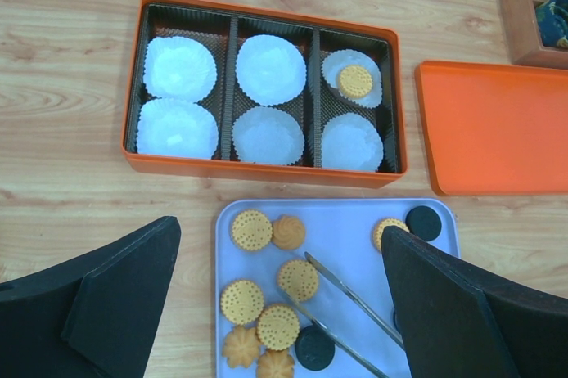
<question>If the single golden cookie rolls and bumps the orange lid, does the orange lid get pushed right or left as the camera sees it?</question>
<answer>right</answer>
<question>If a card slides sideways across the lens and the single golden cookie is still visible after the cookies is hidden, which side did the card come from, right or left?</question>
<answer>left</answer>
<question>Taking x as the pixel column, increasing rightward, which object would argmin over x return: the orange lid or the cookies?</question>
<answer>the cookies</answer>
